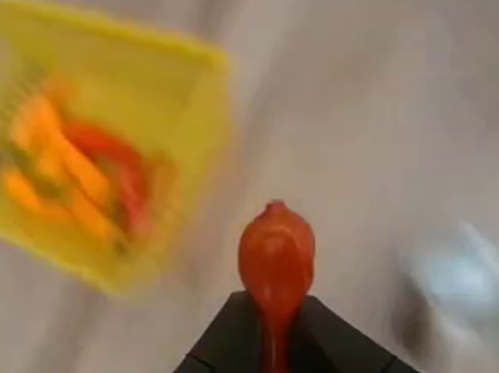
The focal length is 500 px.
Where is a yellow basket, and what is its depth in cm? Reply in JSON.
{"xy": [146, 74], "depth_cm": 25.4}
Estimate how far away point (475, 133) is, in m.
0.229
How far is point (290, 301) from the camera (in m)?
0.094
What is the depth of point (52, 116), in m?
0.283
